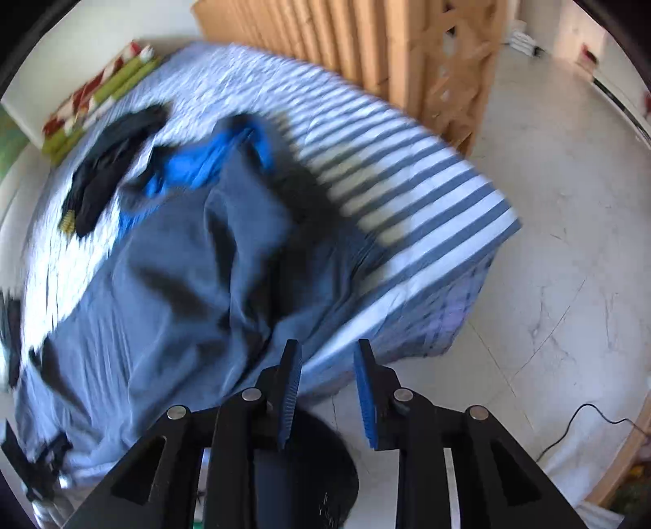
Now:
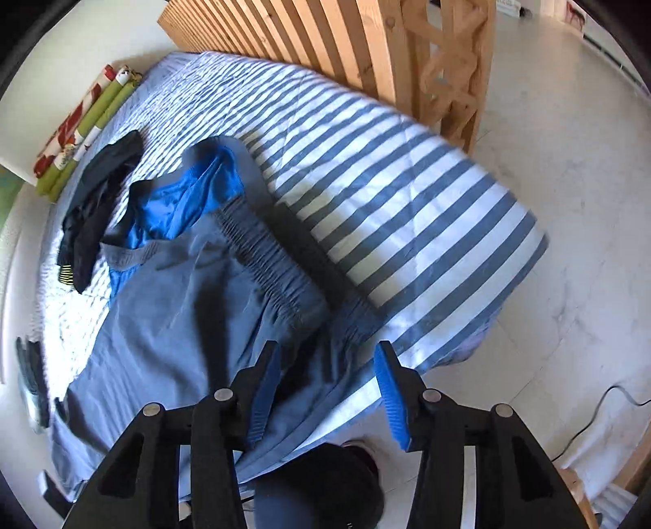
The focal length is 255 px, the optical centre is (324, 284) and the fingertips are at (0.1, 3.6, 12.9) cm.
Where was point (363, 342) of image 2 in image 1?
[365, 275]
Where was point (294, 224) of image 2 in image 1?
[314, 185]
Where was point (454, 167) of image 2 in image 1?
[447, 159]
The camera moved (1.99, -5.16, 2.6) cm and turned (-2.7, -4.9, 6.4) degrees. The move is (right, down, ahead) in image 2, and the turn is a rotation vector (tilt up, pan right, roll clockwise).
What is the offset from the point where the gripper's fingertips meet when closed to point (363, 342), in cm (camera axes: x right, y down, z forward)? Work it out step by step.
Match in image 1: (365, 275)
Lens distortion: small
With the camera's turn undone = (365, 275) rotated by (2.7, 4.9, -6.4) degrees = (386, 257)
Disparity in y = 257 − 342 = -85 px
Pixels from centre = 257 − 284 = -27 px
Depth = (focal length × move down − pixels from centre × move ahead) / disparity = (255 × (-5.16) − (-27) × 2.6) / (-85) = (-1315.8 − (-70.2)) / (-85) = -1245.6 / (-85) = 14.7 cm
Right of the camera = (x − centre x) × depth / focal length = (363 − 324) × 14.7 / 255 = 2.2 cm
Down from the camera = (y − centre y) × depth / focal length = (342 − 284) × 14.7 / 255 = 3.3 cm
Offset = (right, down, depth) − fingertips = (2.2, 3.3, 14.7) − (0.1, 3.6, 12.9) = (2.1, -0.3, 1.8) cm
If I closed now, would that point be between the fingertips? no
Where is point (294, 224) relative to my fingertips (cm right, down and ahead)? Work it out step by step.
Match in image 1: (314, 185)
Lens distortion: too large to triangulate
Estimated depth ≈ 17.6 cm
Right of the camera ≈ -2.1 cm
Down from the camera ≈ -4.3 cm
Offset = (right, down, depth) − fingertips = (-2.1, -4.3, 17.6) − (0.1, 3.6, 12.9) = (-2.2, -7.9, 4.7) cm
If I closed now, would that point be between the fingertips? no
